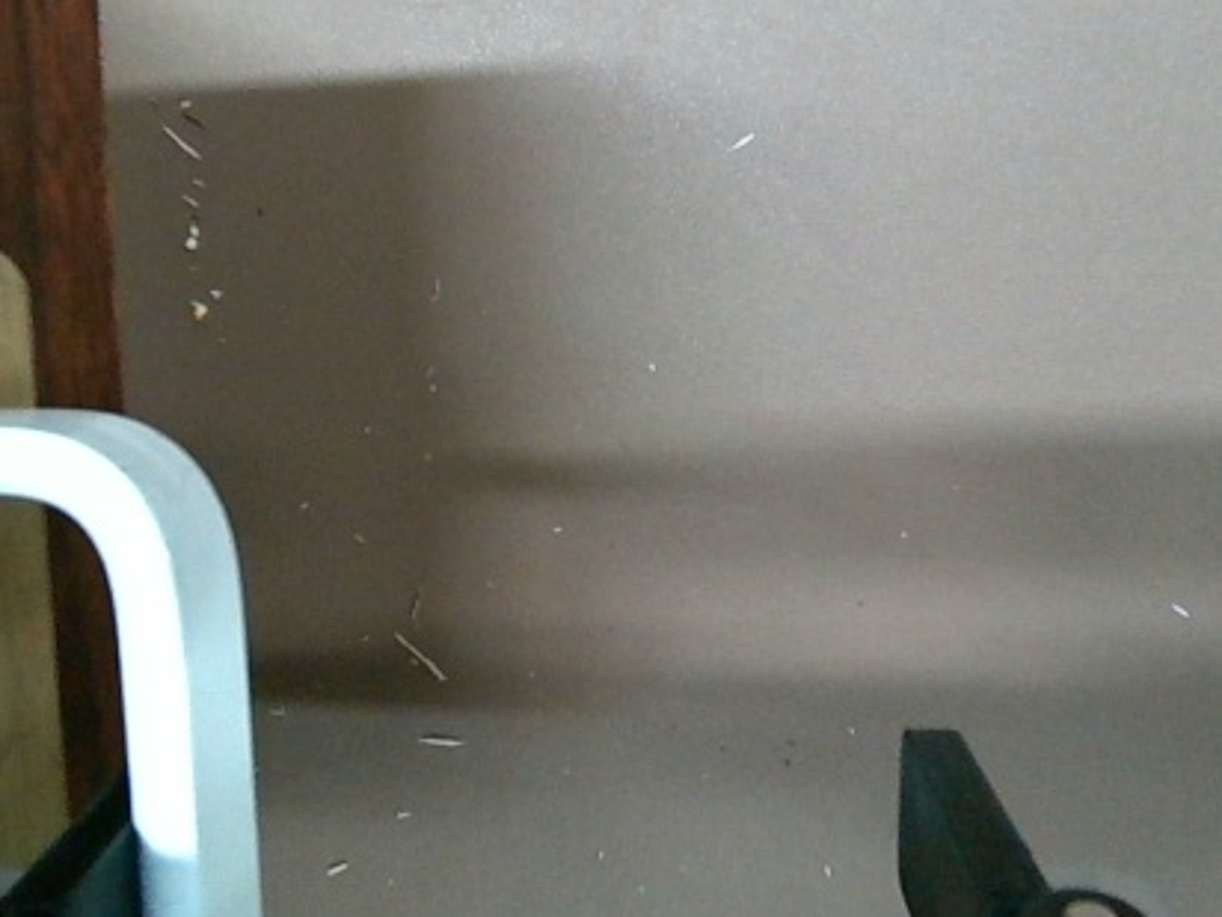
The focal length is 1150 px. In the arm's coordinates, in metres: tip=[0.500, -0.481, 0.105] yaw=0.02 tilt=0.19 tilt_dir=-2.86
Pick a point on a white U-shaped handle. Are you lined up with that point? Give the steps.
White U-shaped handle: pixel (111, 473)
Where the gripper would land: (682, 533)
Gap right in the image ≈ -0.035 m
Gap up in the image ≈ 0.055 m
Image right, in the arm's axes = (cos(yaw), sin(yaw)) = (cos(0.02), sin(0.02)) = (1.000, 0.020)
Image up, in the arm's axes = (-sin(yaw), cos(yaw)) = (-0.020, 1.000)
Move = gap right × image right + gap up × image up = -0.035 × (1.000, 0.020) + 0.055 × (-0.020, 1.000) = (-0.036, 0.054) m
New position = tip + move = (0.500, -0.481) + (-0.036, 0.054) = (0.464, -0.427) m
Length of the move = √((-0.036)² + 0.054²) = 0.065 m
Lined up (within 0.02 m)? 0.065 ≥ 0.02, so no
